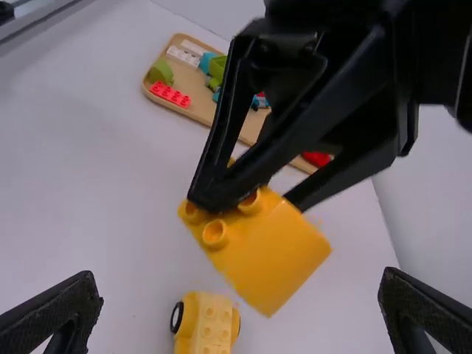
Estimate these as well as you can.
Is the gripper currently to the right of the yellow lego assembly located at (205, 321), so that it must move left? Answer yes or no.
yes
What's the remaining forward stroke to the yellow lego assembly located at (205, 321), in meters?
0.099
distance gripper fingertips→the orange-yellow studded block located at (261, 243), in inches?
0.7
